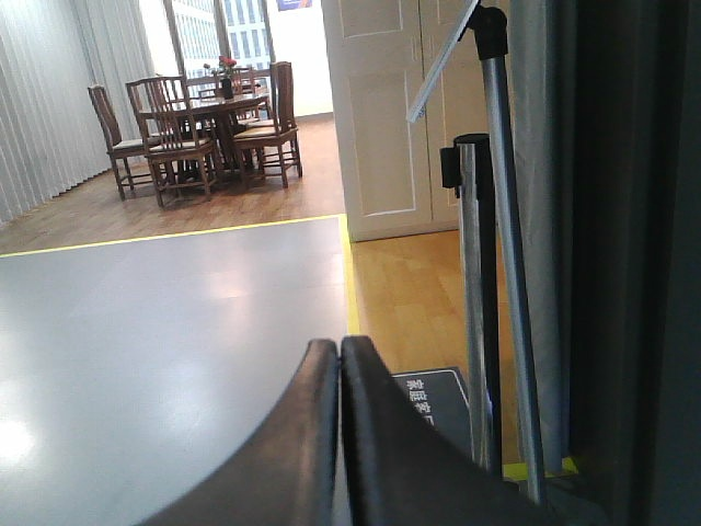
Is it the spot at pixel (37,389) or the spot at pixel (45,449) that's closer to the camera?
The spot at pixel (45,449)
Estimate depth: the spot at pixel (547,420). A rough figure will do.
1.3 m
Which one is farther, camera-wise: the spot at pixel (392,313) or the spot at pixel (377,492)?
The spot at pixel (392,313)
how far away is the spot at pixel (372,69) from the camera in this shot
A rough figure will do.
2.6 m
